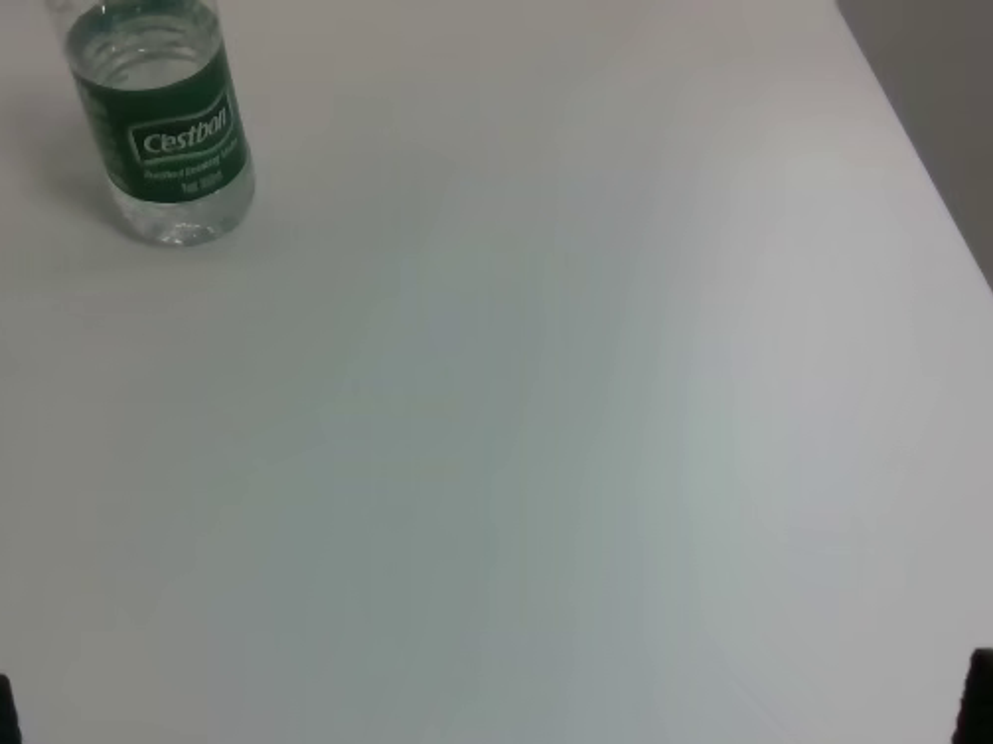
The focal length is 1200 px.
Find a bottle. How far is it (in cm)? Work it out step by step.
Location: (166, 129)
Endpoints: (91, 133), (233, 85)
Size in the image = √((233 - 91)² + (133 - 85)²) = 150 px
Physical size ≈ 5.5 cm
Distance from the camera = focal length · physical size / size in the image = 1200 · 5.5 / 150 = 44.0 cm
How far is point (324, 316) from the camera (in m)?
0.464
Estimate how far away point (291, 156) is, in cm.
52.1
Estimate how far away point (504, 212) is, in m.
0.508
